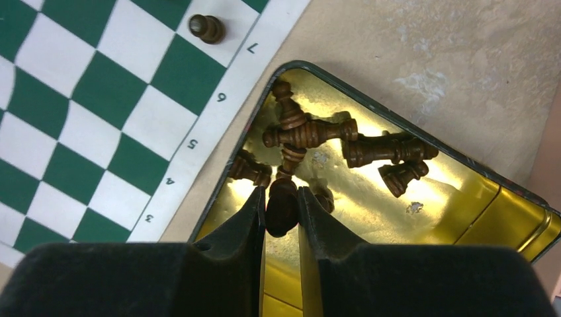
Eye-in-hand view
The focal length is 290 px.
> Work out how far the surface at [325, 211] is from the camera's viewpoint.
Approximately 106mm.
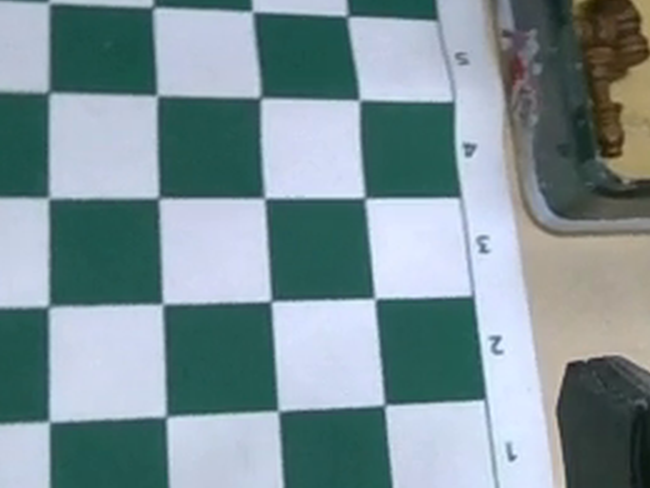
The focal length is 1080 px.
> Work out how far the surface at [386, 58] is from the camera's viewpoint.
Approximately 406mm.
